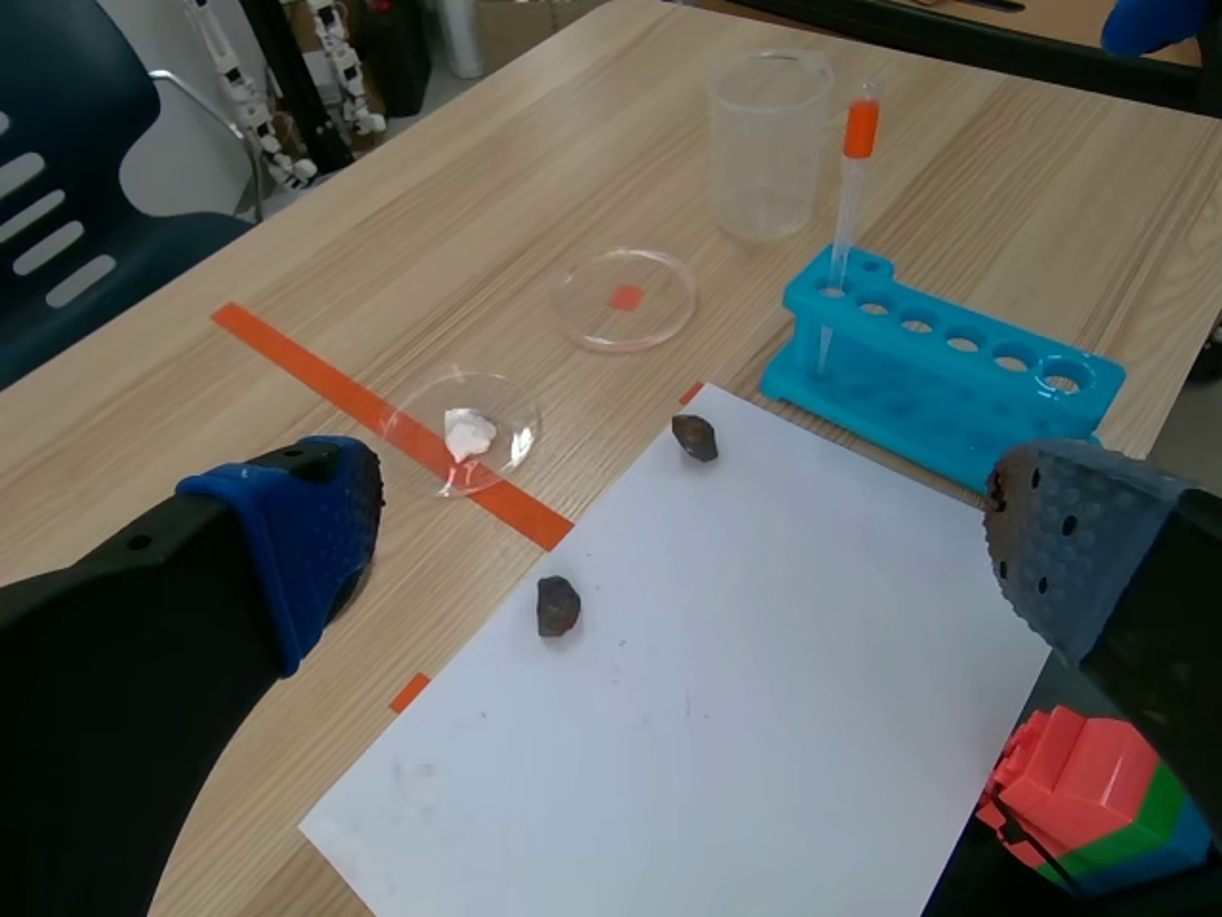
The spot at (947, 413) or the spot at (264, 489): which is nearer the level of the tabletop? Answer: spot at (947, 413)
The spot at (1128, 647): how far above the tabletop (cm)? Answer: 23.0
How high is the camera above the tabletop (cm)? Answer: 31.7
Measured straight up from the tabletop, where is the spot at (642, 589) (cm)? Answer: 0.0
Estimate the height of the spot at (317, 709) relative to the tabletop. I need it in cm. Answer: 0.0
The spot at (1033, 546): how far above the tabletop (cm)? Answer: 22.5
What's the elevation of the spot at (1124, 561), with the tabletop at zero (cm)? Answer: 23.7
